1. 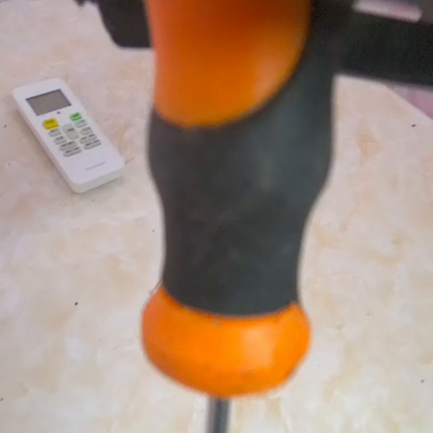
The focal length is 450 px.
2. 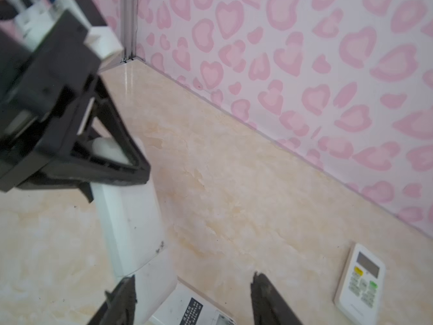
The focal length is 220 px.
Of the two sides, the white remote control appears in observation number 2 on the right.
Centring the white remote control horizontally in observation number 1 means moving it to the right.
